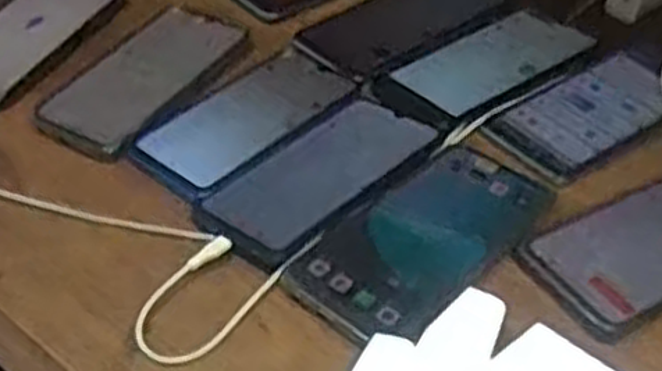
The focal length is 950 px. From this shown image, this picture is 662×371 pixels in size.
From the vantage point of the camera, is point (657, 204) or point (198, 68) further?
point (198, 68)

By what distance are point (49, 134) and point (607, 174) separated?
0.373m

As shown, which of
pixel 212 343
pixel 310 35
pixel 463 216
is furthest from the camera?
pixel 310 35

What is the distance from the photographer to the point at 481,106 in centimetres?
67.6

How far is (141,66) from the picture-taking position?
27.45 inches

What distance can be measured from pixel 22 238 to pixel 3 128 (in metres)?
0.118

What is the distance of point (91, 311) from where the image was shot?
1.737ft

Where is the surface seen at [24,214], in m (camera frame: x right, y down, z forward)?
(-0.196, 0.018, 0.592)

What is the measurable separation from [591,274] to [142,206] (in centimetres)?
27.2

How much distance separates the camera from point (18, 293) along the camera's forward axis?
54.3 centimetres

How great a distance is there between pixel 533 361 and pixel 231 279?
0.171m

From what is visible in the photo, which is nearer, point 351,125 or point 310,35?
point 351,125

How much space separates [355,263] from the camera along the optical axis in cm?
55.1

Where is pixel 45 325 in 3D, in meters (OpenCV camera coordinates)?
(-0.162, 0.080, 0.524)

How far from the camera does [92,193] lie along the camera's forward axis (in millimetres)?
606

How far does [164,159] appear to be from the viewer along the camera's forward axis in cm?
62.6

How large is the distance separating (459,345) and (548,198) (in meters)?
0.143

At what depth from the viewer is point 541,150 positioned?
2.119 ft

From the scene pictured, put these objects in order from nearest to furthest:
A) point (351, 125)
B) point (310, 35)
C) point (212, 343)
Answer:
1. point (212, 343)
2. point (351, 125)
3. point (310, 35)

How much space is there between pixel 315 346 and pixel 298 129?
0.184 meters

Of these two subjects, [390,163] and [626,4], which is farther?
[626,4]

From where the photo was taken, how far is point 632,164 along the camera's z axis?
0.641 m

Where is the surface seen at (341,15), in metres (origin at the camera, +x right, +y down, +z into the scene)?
(0.007, -0.132, 0.763)
